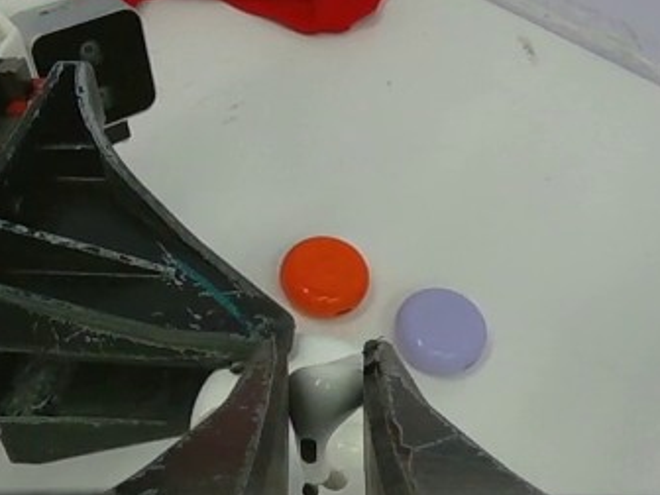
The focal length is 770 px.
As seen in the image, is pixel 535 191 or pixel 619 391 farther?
pixel 535 191

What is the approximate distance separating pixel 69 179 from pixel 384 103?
352 mm

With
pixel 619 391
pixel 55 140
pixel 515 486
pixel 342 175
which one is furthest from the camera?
pixel 342 175

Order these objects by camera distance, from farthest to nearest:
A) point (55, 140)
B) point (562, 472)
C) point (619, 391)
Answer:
point (619, 391), point (562, 472), point (55, 140)

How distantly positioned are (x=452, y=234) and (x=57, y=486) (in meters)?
0.26

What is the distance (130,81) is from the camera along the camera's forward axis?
11.06 inches

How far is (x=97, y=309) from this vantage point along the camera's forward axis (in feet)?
0.58

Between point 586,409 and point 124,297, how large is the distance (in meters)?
0.29

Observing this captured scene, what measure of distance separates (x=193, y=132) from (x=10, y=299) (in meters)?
0.34

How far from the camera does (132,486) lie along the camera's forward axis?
8.1 cm

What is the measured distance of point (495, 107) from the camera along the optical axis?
1.795ft

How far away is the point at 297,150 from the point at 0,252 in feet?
1.07

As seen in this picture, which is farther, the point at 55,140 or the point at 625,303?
the point at 625,303

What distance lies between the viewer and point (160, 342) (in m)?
0.17

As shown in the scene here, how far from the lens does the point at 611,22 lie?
58.7cm

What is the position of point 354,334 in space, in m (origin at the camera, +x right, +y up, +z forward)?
(0.013, -0.047, 0.412)

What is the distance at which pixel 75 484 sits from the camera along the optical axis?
344 millimetres

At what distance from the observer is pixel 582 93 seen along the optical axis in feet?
1.87

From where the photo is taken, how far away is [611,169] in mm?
520

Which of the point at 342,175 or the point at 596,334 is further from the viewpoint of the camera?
the point at 342,175

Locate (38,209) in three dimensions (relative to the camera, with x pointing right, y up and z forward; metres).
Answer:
(-0.076, 0.010, 0.200)

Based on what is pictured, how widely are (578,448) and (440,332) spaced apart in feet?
0.30

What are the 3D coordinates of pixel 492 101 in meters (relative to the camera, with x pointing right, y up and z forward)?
(0.116, 0.105, 0.551)
